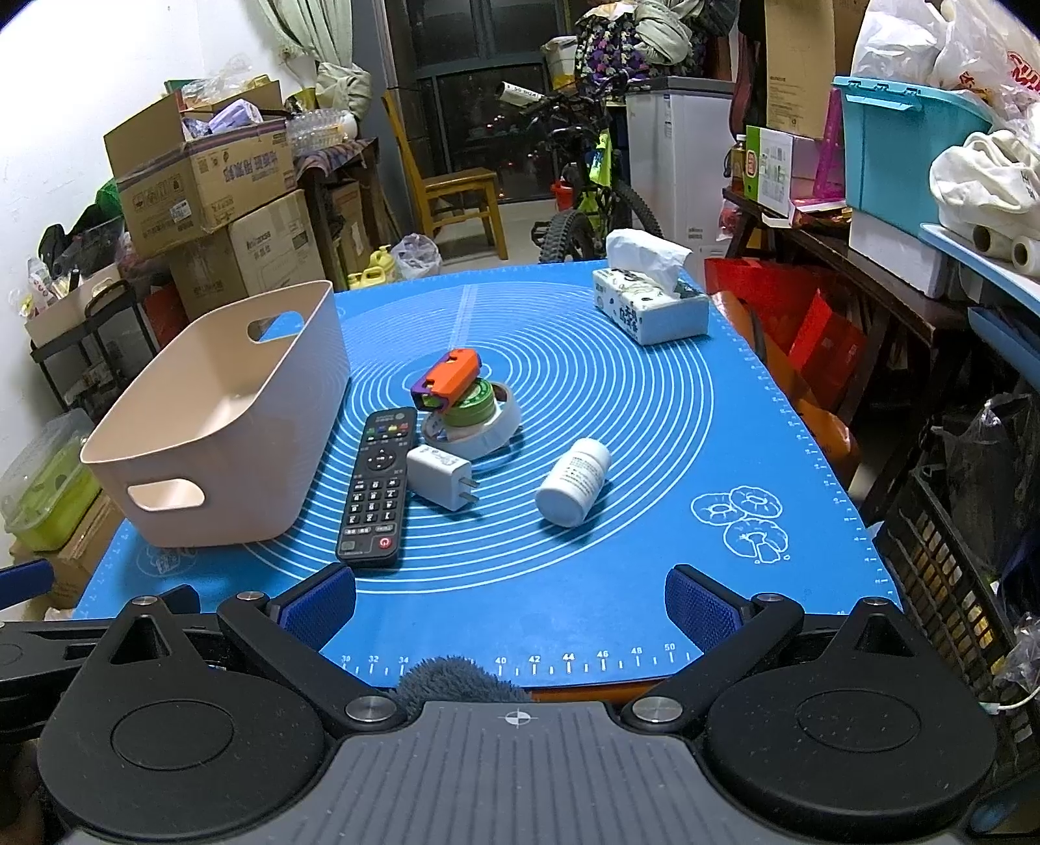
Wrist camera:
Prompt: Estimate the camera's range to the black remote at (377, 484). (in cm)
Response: ~36.8 cm

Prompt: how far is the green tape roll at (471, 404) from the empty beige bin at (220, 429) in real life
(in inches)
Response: ~7.7 in

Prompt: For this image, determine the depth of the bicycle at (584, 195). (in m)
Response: ~1.132 m

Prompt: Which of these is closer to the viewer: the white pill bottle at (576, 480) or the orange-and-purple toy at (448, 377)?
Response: The white pill bottle

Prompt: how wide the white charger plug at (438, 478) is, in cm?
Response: ~5.5 cm

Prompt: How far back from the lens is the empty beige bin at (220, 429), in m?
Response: ~0.277 m

